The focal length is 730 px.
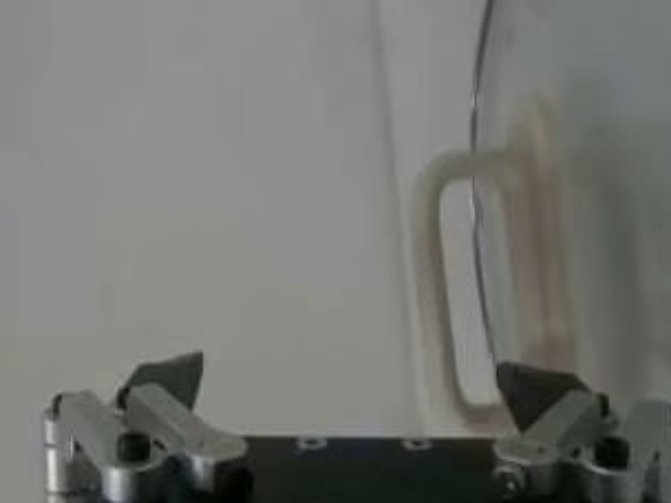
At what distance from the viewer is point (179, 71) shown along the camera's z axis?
55.6 cm

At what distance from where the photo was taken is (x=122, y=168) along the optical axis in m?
0.555

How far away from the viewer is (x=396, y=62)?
532 millimetres

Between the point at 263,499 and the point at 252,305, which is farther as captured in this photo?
the point at 252,305

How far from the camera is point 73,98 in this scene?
54.7 centimetres

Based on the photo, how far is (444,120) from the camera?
0.429 meters

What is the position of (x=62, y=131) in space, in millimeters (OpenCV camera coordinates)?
(-210, -93, 547)

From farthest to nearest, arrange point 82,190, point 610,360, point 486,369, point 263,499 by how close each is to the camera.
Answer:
point 82,190
point 486,369
point 610,360
point 263,499

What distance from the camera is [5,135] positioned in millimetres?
541

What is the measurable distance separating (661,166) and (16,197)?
0.475 meters

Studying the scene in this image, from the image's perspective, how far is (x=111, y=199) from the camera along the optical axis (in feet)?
1.820

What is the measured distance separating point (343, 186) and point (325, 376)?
0.149 m

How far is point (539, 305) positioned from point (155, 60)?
0.417m

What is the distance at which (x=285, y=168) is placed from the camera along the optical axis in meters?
0.569

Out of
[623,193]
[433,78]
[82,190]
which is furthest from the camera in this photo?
[82,190]

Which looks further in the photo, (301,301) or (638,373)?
(301,301)

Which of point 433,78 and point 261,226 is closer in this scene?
point 433,78

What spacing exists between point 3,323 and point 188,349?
0.463 ft

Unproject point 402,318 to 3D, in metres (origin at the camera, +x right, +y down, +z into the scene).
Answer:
(0.053, 0.052, 0.582)

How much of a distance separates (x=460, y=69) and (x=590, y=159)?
0.508 ft

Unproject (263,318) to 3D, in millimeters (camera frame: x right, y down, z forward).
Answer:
(-56, 51, 572)

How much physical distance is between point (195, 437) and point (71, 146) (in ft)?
1.452

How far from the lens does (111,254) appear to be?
55.7 centimetres
